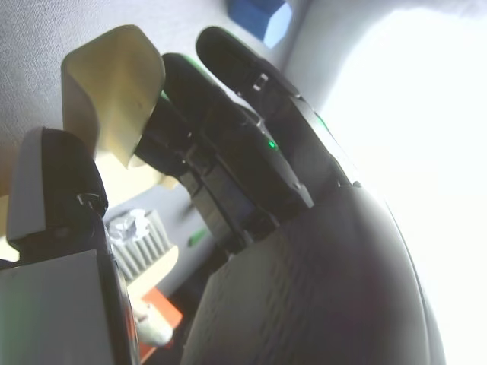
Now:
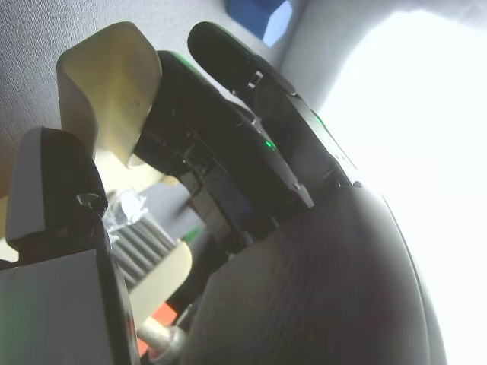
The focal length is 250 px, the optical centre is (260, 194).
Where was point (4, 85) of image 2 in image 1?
[20, 86]
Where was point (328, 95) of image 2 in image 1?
[330, 95]
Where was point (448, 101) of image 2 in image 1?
[450, 98]
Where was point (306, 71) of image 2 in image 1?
[308, 71]
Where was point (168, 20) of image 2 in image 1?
[172, 23]
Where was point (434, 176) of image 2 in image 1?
[439, 174]
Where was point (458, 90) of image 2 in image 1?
[460, 86]
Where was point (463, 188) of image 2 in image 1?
[468, 185]
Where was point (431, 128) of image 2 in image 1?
[434, 125]
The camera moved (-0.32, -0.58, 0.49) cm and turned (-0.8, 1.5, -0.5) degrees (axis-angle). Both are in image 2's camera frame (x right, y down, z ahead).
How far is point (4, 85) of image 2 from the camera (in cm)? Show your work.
Same point in image 1: (20, 86)
Lens distortion: too large to triangulate
Depth ≈ 10.5 cm
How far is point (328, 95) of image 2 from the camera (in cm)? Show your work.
Same point in image 1: (330, 95)
Lens distortion: small
Corrected for the turn = (330, 95) rotated by (0.8, -1.5, 0.5) degrees = (324, 92)
Disparity in x = 324 - 328 = -4 px, too small to triangulate
Depth ≈ 35.3 cm
